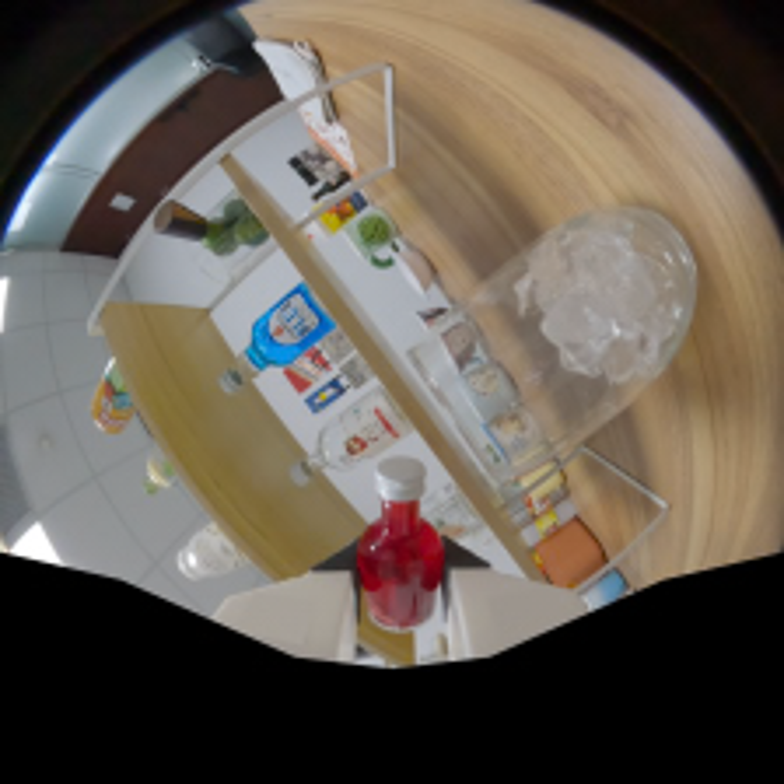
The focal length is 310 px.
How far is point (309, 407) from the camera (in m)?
2.064
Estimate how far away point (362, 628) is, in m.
0.227
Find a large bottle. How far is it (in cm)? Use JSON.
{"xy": [372, 421], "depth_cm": 19.2}
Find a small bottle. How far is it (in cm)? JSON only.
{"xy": [397, 558], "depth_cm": 9.7}
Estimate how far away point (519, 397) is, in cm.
8.0
